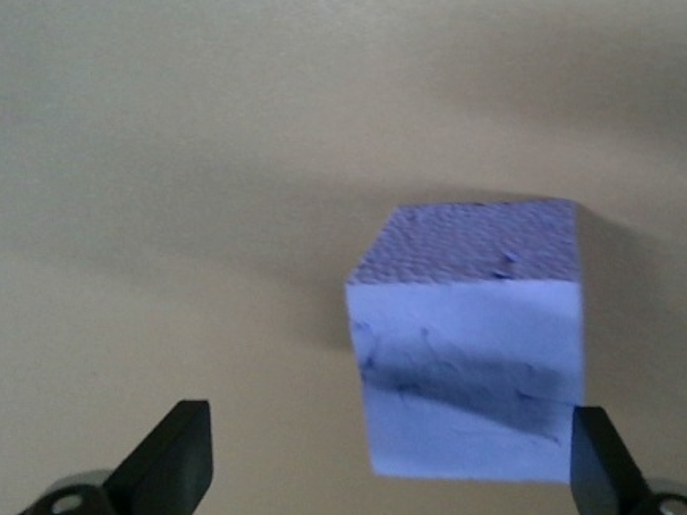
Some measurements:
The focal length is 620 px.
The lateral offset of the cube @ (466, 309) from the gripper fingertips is 0.8 in to the right.
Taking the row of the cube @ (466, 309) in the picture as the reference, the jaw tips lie below it.
